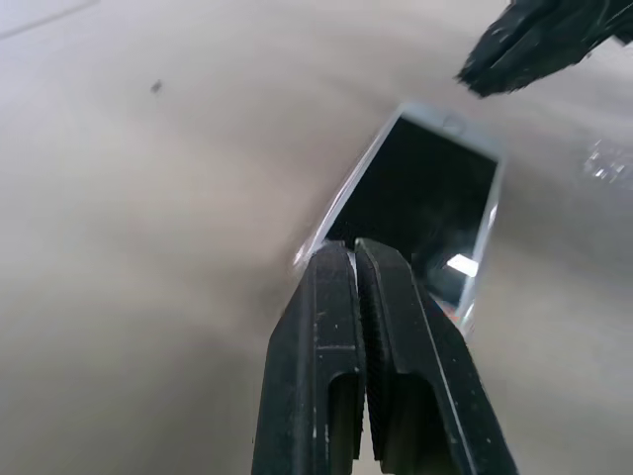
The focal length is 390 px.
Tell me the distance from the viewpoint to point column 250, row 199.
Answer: 15.4 centimeters.
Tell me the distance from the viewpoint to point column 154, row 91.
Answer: 18.1 centimeters.
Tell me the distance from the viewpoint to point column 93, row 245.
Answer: 12.5 centimeters.
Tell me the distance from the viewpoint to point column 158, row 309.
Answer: 11.7 centimeters.
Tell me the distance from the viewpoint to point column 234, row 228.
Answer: 14.4 centimeters.
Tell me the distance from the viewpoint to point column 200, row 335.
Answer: 11.4 centimeters.
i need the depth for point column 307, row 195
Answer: 16.1 centimeters.
